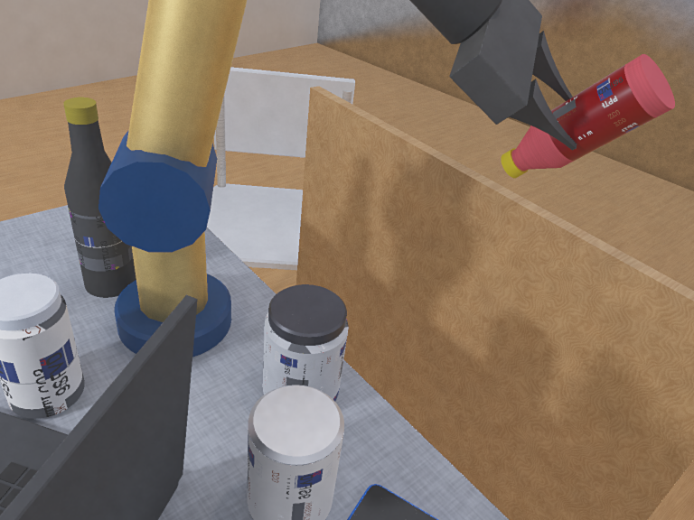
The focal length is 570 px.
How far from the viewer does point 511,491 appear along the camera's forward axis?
94.5 centimetres

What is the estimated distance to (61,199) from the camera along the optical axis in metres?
2.543

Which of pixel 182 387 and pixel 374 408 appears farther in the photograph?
pixel 374 408

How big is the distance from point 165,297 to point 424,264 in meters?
0.469

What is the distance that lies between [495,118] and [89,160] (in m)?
0.408

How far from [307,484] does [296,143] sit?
1.479 m

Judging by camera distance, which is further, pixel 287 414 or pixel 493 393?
pixel 493 393

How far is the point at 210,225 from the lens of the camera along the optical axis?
1687 mm

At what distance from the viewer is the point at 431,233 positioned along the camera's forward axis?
2.952 feet

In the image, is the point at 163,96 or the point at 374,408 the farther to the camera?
the point at 374,408

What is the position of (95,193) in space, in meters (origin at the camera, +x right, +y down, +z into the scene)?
(-0.266, -0.070, 0.601)

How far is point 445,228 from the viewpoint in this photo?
0.874 metres

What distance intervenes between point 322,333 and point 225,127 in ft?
4.553

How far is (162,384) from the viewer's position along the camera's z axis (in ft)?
1.192

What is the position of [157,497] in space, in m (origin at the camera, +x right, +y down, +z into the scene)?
(-0.148, 0.186, 0.447)

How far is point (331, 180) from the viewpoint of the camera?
1.062 m

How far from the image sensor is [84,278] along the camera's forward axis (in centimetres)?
67.5
